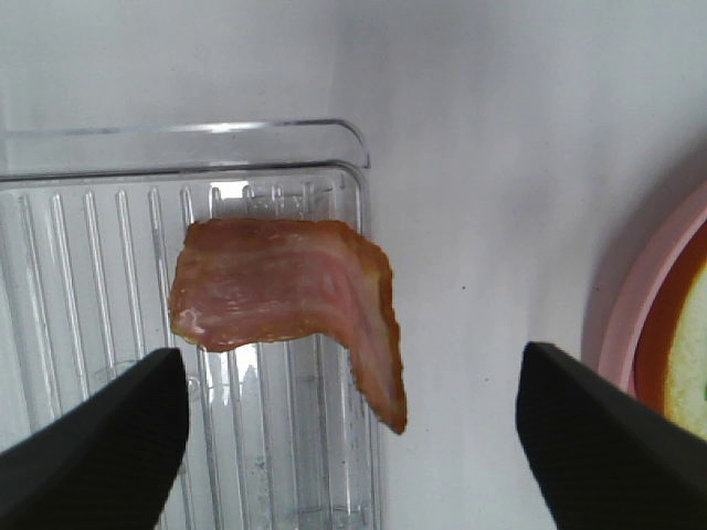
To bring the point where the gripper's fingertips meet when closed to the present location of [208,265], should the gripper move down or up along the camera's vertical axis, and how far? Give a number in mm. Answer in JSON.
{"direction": "up", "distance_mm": 23}

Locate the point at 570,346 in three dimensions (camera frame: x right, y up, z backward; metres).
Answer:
(0.088, -0.042, -0.221)

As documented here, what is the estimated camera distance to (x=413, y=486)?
0.226m

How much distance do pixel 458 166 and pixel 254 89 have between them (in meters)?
0.079

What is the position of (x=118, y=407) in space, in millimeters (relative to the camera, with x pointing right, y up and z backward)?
(-38, -27, -90)

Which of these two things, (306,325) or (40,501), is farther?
(306,325)

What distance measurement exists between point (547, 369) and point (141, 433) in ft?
0.248

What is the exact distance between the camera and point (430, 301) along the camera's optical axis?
21.2 cm

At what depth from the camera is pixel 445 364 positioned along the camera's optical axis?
21.7cm

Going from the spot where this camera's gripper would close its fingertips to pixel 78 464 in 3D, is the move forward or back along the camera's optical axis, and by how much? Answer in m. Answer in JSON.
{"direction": "back", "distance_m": 0.045}

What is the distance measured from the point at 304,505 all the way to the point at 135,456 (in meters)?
0.147

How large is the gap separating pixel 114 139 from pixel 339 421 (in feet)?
0.442

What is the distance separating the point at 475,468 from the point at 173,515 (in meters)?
0.123

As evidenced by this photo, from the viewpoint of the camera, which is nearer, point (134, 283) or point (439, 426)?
point (134, 283)

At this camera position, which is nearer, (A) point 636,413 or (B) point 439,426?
(A) point 636,413

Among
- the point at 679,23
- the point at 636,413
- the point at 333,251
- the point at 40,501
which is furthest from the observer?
the point at 679,23

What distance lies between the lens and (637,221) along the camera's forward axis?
21.4 centimetres

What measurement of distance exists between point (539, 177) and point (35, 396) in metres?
0.206

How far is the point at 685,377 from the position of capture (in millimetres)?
198

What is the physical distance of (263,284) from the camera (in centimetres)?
19.5

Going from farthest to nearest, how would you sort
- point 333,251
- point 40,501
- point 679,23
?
point 679,23 > point 333,251 > point 40,501

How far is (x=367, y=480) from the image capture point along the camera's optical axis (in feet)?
0.732

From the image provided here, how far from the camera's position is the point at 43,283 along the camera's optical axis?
0.198 m

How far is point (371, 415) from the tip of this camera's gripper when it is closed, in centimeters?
10.5

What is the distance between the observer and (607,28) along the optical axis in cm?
19.9

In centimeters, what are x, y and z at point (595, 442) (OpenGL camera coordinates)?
(4.0, -3.3, -8.9)

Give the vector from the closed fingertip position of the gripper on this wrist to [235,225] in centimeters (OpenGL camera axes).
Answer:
(-4.1, 3.7, -7.3)
